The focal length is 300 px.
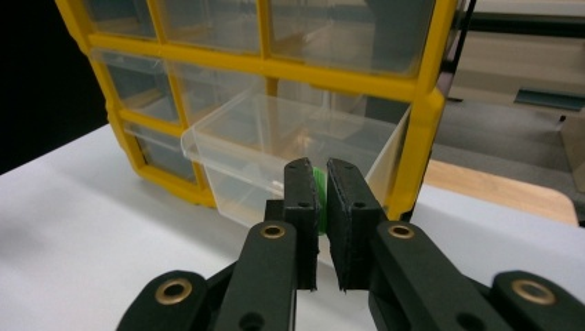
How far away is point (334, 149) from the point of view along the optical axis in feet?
0.75

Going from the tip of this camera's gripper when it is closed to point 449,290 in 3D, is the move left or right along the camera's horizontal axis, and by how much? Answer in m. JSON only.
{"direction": "right", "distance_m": 0.019}

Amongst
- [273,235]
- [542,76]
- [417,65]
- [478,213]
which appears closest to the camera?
[273,235]

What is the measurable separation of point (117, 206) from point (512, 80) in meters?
1.43

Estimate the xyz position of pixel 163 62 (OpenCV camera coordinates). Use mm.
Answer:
(-128, -102, 297)

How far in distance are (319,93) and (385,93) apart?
0.184 ft

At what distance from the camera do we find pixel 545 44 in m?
1.09

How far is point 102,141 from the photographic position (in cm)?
56.0

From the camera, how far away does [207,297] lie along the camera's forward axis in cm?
5.7

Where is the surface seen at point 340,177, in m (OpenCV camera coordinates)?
(0.015, 0.004, 0.094)

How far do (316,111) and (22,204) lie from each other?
18.33 inches

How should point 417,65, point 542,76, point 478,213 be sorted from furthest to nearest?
point 542,76 > point 478,213 > point 417,65

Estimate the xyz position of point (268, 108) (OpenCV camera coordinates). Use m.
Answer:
(-0.019, -0.045, 0.237)

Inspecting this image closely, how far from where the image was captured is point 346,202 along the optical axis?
3.15 inches

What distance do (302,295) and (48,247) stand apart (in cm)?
31.7

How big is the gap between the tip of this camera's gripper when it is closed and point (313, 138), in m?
0.12

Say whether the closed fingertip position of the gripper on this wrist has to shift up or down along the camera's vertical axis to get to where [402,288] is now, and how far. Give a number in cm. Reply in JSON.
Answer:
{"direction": "down", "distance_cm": 1.7}

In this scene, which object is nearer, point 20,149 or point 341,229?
point 341,229

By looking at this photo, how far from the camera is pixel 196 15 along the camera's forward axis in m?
0.26

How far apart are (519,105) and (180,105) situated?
1408 mm

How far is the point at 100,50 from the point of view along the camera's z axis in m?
0.34

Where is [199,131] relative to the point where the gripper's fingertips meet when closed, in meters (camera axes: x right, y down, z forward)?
(-0.069, -0.028, 0.081)

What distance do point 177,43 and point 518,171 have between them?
1.64 metres

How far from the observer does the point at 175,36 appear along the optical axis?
281 millimetres

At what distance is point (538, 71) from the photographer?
3.747 feet

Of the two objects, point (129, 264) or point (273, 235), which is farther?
point (129, 264)

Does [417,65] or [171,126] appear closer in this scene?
[417,65]
